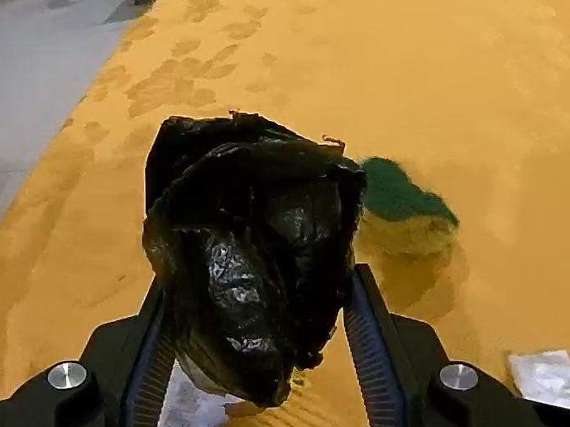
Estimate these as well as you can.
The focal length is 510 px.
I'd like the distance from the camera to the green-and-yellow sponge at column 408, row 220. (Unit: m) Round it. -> 0.22
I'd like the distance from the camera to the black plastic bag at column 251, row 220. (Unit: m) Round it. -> 0.10
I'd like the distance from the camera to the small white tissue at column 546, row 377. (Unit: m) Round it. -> 0.17
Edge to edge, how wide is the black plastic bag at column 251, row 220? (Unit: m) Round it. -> 0.04
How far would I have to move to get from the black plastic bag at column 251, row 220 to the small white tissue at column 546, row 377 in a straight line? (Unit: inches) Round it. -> 6
